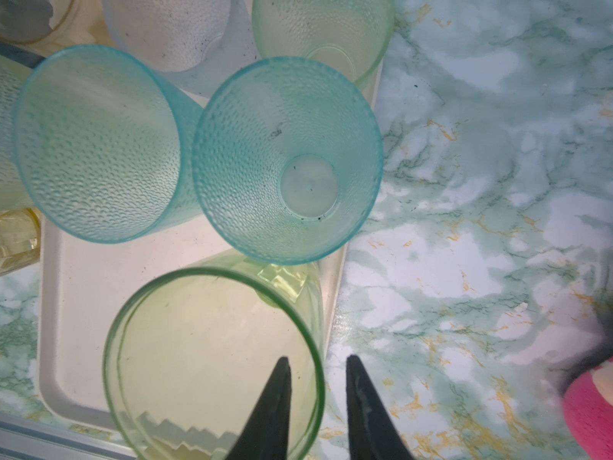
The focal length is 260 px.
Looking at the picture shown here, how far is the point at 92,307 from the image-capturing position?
259 mm

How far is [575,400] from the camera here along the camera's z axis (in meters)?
0.200

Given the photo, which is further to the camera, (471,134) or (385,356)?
(385,356)

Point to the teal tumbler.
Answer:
(287,159)

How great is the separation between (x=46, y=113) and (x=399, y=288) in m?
0.244

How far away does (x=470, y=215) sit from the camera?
212 mm

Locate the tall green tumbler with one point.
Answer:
(207, 350)

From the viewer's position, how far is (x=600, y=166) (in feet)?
0.642

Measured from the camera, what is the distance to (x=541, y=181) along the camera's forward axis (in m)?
0.202

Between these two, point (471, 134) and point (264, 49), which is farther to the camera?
point (471, 134)

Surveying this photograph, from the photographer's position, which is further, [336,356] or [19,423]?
[19,423]

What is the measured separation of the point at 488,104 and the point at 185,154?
225 mm

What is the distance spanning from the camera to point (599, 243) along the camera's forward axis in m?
0.204

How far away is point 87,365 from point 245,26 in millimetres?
322

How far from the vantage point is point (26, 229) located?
0.245m

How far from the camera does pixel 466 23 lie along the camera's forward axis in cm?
19.2

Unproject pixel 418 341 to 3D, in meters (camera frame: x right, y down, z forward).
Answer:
(0.101, 0.094, 0.232)

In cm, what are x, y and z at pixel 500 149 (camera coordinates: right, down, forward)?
(15.8, -6.2, 20.2)

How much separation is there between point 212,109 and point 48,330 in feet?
0.968
